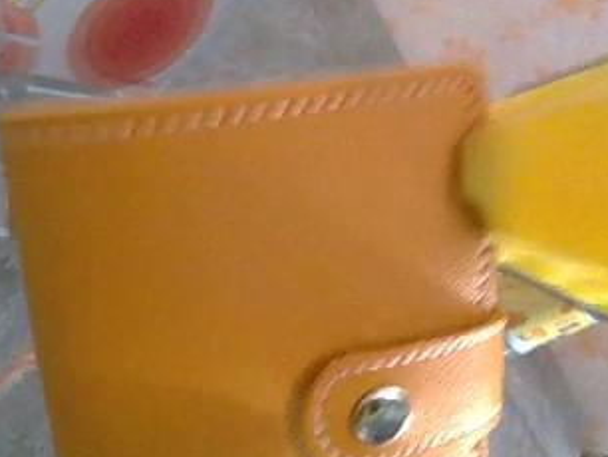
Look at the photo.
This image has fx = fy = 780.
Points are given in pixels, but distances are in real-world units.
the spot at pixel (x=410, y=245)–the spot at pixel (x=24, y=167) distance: 5.8 centimeters
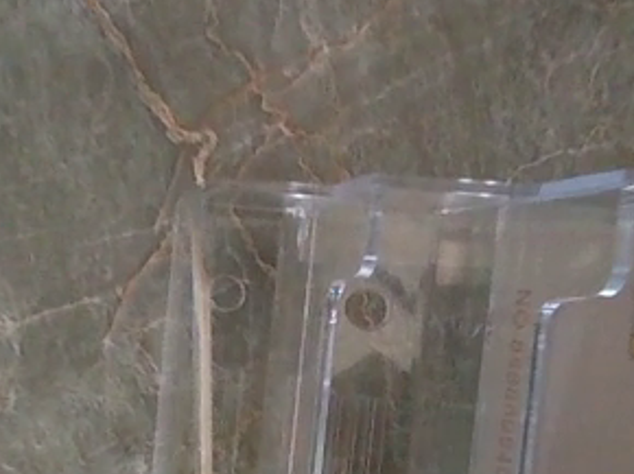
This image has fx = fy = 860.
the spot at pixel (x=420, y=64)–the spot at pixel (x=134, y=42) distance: 5.7 centimeters
